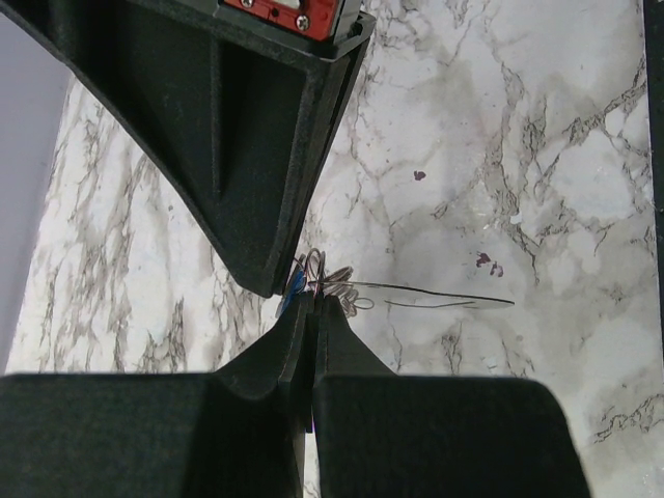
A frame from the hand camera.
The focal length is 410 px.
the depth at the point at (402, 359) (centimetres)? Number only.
28.2
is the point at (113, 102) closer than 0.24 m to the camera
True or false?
True.
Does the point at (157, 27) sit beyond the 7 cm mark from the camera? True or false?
True.
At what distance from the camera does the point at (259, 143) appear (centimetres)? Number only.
10.1
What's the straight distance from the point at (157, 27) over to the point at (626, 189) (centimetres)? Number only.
25.7
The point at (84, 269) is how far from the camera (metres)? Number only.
0.498
